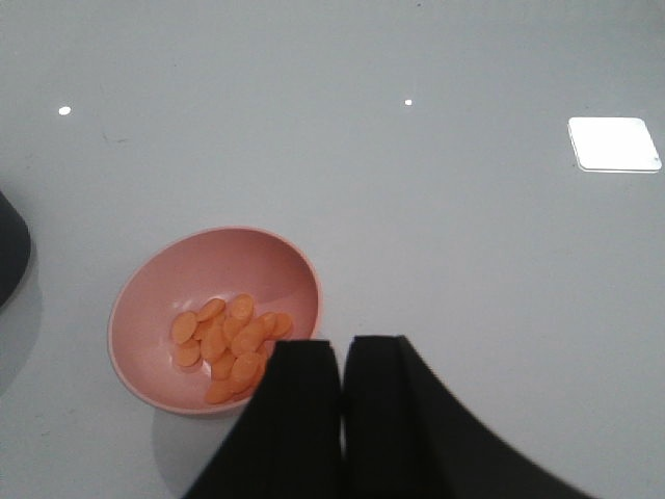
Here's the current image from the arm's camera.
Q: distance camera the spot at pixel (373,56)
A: 23.2 inches
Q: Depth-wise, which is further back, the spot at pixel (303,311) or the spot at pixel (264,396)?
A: the spot at pixel (303,311)
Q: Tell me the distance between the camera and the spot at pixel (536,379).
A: 13.3 inches
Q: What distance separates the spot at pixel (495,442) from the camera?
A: 3.0 inches
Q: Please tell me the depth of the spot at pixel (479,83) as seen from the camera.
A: 21.3 inches
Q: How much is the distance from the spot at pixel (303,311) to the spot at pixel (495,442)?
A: 11.4 inches
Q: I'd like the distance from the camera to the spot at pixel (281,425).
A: 3.3 inches
